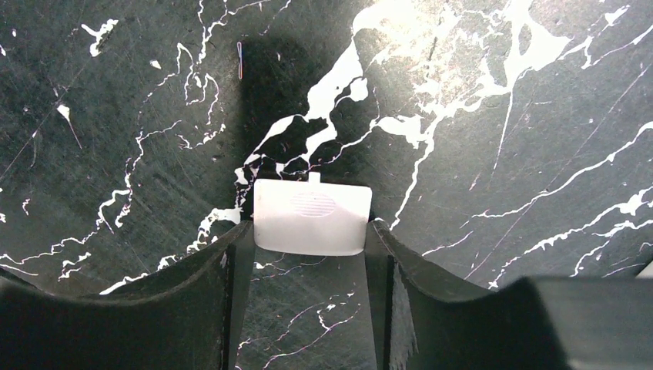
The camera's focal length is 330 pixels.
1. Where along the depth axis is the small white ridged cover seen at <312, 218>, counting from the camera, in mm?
142mm, roughly.
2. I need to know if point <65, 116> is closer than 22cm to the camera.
yes
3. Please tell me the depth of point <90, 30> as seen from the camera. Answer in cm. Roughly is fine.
Roughly 11cm.
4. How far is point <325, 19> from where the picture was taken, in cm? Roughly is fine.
Maybe 11cm.
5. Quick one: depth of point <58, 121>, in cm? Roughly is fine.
13cm or so.
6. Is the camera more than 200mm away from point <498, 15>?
no
